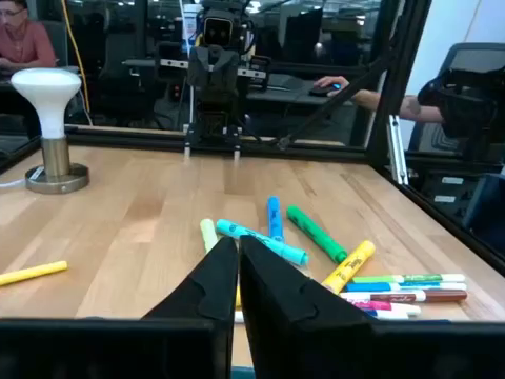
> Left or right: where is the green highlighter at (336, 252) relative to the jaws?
right
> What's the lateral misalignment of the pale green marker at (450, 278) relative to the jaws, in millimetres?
259 to the right
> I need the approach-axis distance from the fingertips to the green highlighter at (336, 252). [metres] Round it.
0.27
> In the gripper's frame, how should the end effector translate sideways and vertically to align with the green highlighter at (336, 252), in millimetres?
145 to the right and 153 down
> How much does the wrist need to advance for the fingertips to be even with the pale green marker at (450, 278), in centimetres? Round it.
22
